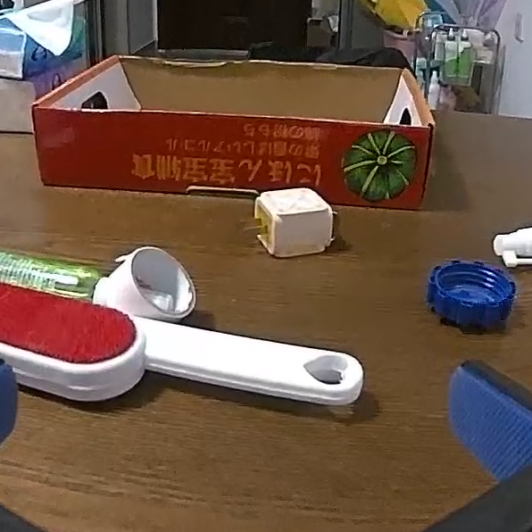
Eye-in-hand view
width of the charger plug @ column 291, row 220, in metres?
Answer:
~0.053 metres
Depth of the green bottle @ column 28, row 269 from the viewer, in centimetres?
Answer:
~37.1 centimetres
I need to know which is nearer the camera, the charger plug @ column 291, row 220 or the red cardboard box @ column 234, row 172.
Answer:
the charger plug
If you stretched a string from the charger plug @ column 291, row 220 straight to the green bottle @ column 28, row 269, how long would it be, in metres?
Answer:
~0.174 metres
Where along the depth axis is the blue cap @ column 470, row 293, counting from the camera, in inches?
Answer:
~14.5 inches
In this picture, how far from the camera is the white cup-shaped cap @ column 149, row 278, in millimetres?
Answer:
~359 millimetres
